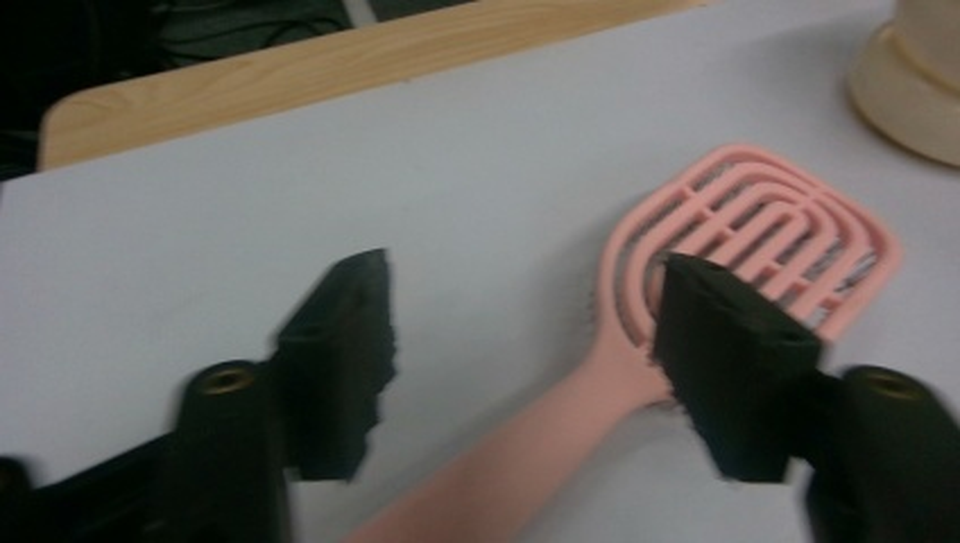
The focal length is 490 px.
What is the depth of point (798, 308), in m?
0.148
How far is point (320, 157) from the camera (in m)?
0.235
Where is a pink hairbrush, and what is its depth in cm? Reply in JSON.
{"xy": [746, 213], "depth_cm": 17.5}
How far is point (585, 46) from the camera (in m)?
0.285
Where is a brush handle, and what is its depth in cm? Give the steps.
Pixel: (474, 503)
Edges: (487, 435), (542, 506)
Size in pixels = sqrt((542 - 487)^2 + (506 - 435)^2) = 90 px
True size: about 2.4 cm
Distance from the camera = focal length * true size / size in pixels = 490 * 2.4 / 90 = 13.1 cm
